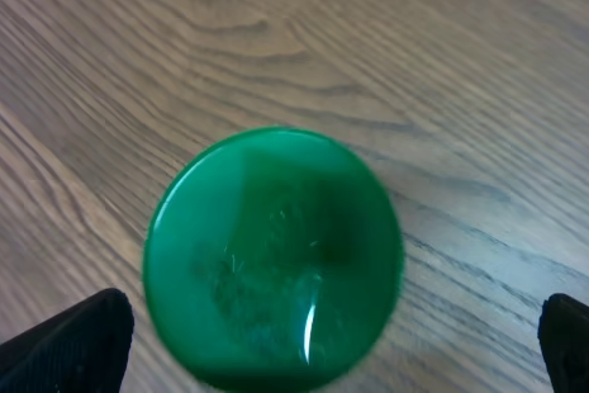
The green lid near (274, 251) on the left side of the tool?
Yep.
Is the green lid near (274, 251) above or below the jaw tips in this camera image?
Above.
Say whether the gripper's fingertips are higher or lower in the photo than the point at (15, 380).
Higher.
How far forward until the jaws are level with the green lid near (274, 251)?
Roughly 0.9cm.
